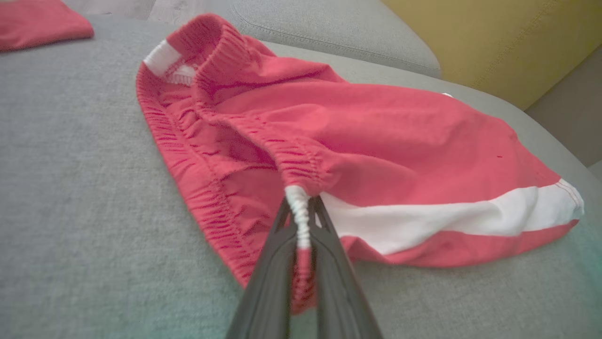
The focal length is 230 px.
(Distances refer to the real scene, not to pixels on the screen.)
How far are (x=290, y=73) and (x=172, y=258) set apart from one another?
0.442 feet

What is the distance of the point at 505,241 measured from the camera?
15.5cm

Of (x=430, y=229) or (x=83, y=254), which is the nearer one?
(x=83, y=254)

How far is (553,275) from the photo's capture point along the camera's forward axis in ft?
0.57

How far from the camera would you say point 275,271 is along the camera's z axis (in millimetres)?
67

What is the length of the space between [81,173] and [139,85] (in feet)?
0.20

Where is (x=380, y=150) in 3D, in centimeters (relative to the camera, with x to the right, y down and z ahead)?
(5.2, -2.0, 15.2)

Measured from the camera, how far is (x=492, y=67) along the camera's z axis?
540 mm

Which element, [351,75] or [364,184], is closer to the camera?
[364,184]

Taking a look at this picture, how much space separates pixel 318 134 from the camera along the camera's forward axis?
0.448 ft

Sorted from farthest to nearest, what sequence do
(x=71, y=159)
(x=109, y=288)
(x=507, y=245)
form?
1. (x=507, y=245)
2. (x=71, y=159)
3. (x=109, y=288)

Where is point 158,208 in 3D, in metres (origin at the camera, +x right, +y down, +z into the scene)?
(-0.069, 0.014, 0.111)

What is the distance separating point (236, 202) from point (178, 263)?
0.04 m

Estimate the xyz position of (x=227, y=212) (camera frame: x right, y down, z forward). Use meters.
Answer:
(-0.036, 0.016, 0.112)

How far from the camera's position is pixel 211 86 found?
0.15 m

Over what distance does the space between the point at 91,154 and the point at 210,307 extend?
100mm

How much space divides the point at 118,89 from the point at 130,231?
0.346 ft

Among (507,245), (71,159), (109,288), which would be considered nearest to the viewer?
(109,288)

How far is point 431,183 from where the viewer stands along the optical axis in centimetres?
16.3

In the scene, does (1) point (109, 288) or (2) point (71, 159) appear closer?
(1) point (109, 288)

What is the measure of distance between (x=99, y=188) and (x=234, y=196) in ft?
0.21

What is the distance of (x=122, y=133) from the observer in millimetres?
128

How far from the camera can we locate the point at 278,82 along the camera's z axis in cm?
16.2
